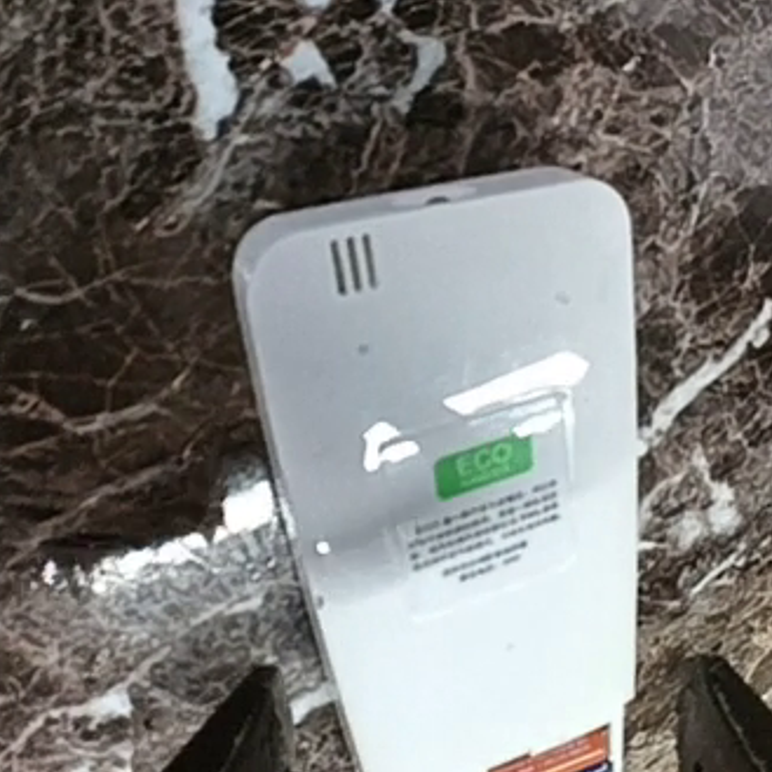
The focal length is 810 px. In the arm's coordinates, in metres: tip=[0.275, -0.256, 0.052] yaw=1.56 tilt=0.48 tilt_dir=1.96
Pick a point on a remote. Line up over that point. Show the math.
Remote: pixel (444, 461)
Where the gripper would land: (422, 608)
Gap right in the picture ≈ 0.004 m
Gap up in the picture ≈ 0.024 m
Picture right, in the arm's axes = (cos(yaw), sin(yaw)) = (cos(1.56), sin(1.56)) = (0.011, 1.000)
Picture up, in the arm's axes = (-sin(yaw), cos(yaw)) = (-1.000, 0.011)
Move = gap right × picture right + gap up × picture up = 0.004 × (0.011, 1.000) + 0.024 × (-1.000, 0.011) = (-0.024, 0.004) m
Target = tip + move = (0.275, -0.256) + (-0.024, 0.004) = (0.251, -0.252) m
Distance to move = √((-0.024)² + 0.004²) = 0.024 m
Already lined up (within 0.02 m)? 0.024 ≥ 0.02, so no
